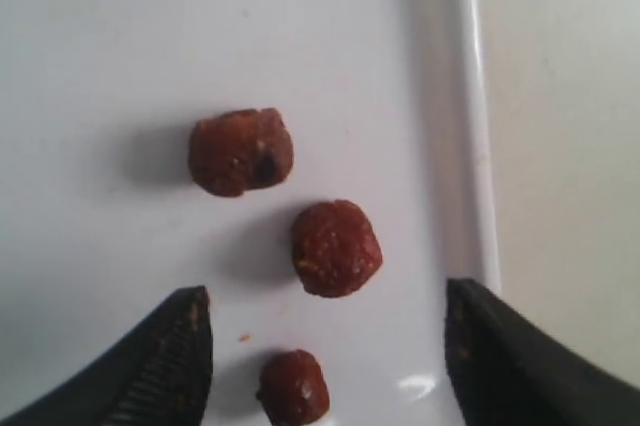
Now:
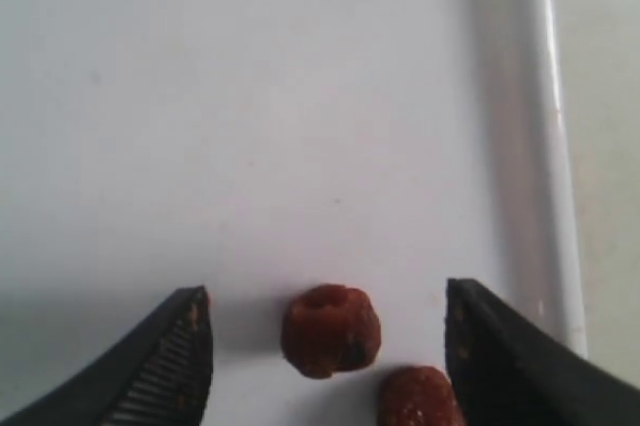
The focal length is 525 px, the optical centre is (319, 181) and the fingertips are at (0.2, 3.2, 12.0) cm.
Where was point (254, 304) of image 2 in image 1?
[163, 129]
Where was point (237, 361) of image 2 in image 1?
[148, 195]
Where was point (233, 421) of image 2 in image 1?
[146, 259]
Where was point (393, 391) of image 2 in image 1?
[308, 219]
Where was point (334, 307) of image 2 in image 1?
[244, 117]
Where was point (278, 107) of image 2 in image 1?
out of view
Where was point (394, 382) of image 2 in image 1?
[309, 211]
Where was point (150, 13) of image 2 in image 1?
out of view
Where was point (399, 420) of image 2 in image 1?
[313, 243]
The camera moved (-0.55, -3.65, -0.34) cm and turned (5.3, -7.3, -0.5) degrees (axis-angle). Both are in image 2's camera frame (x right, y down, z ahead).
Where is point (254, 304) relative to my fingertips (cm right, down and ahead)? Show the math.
Same point in image 1: (163, 129)
Lens distortion: small
With the camera's turn undone = (163, 129) rotated by (-5.3, 7.3, 0.5) degrees = (234, 178)
Parallax in y = 178 − 304 = -126 px
Pixels from centre = 178 − 181 = -3 px
Depth = (focal length × move down − pixels from centre × move ahead) ÷ parallax = (525 × (-3.65) − (-3) × (-0.34)) ÷ (-126) = (-1916.25 − 1.02) ÷ (-126) = -1917.27 ÷ (-126) = 15.2 cm
Right of the camera = (x − centre x) × depth ÷ focal length = (254 − 319) × 15.2 ÷ 525 = -1.9 cm
Down from the camera = (y − centre y) × depth ÷ focal length = (304 − 181) × 15.2 ÷ 525 = 3.6 cm
Offset = (right, down, depth) − fingertips = (-1.9, 3.6, 15.2) − (0.2, 3.2, 12.0) = (-2.1, 0.4, 3.2) cm
Between the fingers? no
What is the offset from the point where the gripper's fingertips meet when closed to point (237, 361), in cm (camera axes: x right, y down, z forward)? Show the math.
Same point in image 1: (148, 195)
Lens distortion: small
With the camera's turn undone = (148, 195) rotated by (-5.3, 7.3, 0.5) degrees = (218, 242)
Parallax in y = 242 − 361 = -119 px
Pixels from centre = 242 − 181 = 61 px
Depth = (focal length × move down − pixels from centre × move ahead) ÷ parallax = (525 × (-3.65) − 61 × (-0.34)) ÷ (-119) = (-1916.25 − (-20.74)) ÷ (-119) = -1895.51 ÷ (-119) = 15.9 cm
Right of the camera = (x − centre x) × depth ÷ focal length = (237 − 319) × 15.9 ÷ 525 = -2.5 cm
Down from the camera = (y − centre y) × depth ÷ focal length = (361 − 181) × 15.9 ÷ 525 = 5.5 cm
Offset = (right, down, depth) − fingertips = (-2.5, 5.5, 15.9) − (0.2, 3.2, 12.0) = (-2.7, 2.3, 3.9) cm
Between the fingers? no
